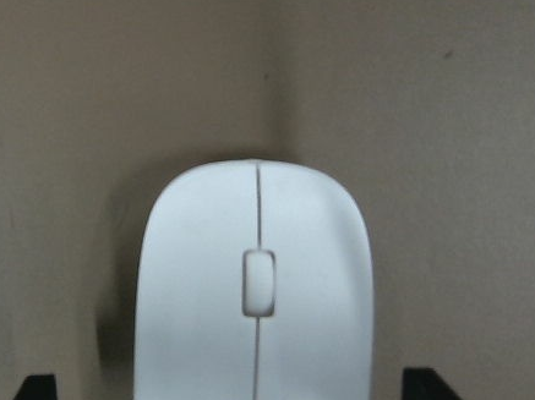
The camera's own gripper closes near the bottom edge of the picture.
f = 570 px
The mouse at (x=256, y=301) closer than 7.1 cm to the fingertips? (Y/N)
Y
